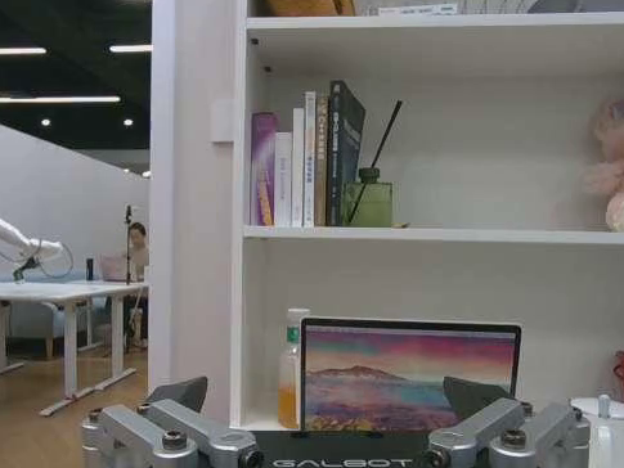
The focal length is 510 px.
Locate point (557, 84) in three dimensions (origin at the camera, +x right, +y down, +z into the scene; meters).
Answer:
(0.491, -0.299, 1.043)

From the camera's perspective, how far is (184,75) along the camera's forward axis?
1112 millimetres

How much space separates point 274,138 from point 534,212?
54.9 cm

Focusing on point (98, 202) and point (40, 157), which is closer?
point (40, 157)

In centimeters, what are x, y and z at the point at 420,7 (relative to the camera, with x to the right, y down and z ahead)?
(19.0, -40.0, 92.4)

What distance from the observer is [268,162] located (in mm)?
903

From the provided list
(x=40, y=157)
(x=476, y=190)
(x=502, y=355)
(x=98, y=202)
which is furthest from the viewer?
(x=98, y=202)

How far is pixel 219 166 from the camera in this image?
1.101 m

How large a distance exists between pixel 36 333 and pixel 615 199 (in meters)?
4.480

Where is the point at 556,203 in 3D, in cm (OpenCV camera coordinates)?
(49.3, -6.0, 103.7)

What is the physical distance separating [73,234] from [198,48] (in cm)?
483.7

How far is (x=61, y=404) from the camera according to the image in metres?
3.066

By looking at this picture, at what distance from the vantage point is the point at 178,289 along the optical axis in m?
1.102

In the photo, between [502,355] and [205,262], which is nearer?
[502,355]

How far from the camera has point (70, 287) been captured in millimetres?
3633

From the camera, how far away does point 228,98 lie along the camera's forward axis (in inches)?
42.85

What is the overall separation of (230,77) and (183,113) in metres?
0.129

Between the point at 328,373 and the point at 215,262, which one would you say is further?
the point at 215,262

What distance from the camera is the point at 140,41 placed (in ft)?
19.544

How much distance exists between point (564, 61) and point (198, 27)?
73.4 cm

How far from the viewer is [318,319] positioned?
0.690 metres

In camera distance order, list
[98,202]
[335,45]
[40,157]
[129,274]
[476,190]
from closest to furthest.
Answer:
[335,45]
[476,190]
[129,274]
[40,157]
[98,202]

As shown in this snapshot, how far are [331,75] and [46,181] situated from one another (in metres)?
4.809
